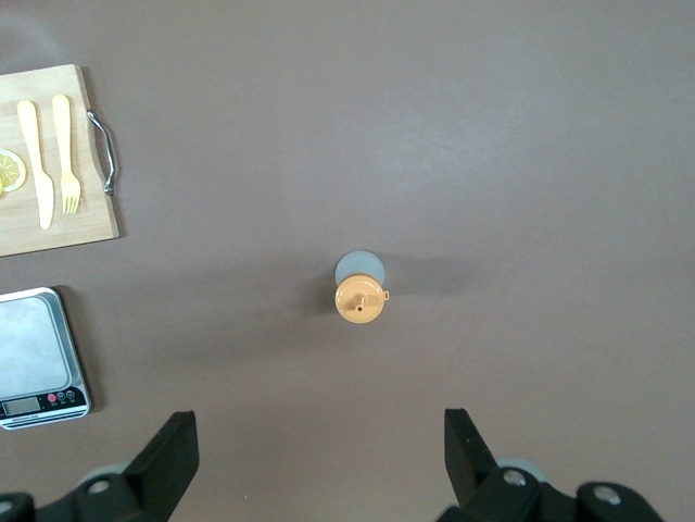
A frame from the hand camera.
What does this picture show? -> Looking down at a plain grey-brown surface, it shows a small pale blue container with an orange-yellow top in the middle, a wooden board and a digital scale at the left, and two black gripper fingers at the bottom.
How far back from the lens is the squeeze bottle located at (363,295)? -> Around 17.7in.
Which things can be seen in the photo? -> A wooden board with a metal handle, a pale knife and fork, a lemon slice, a digital scale, a small blue container with an orange-yellow top, and two black gripper fingers.
